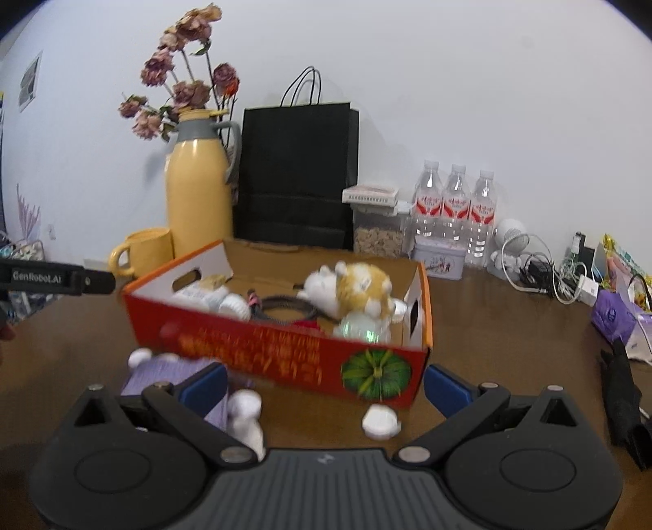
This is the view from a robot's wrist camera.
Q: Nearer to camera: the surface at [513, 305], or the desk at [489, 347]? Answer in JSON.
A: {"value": "desk at [489, 347]"}
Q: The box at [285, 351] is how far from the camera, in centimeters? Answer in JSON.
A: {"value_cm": 25.3}
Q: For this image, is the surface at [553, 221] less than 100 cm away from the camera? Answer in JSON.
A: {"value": true}
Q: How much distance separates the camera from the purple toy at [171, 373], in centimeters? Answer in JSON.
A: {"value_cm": 23.1}
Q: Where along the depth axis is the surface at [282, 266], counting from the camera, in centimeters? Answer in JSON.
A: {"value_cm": 47.5}
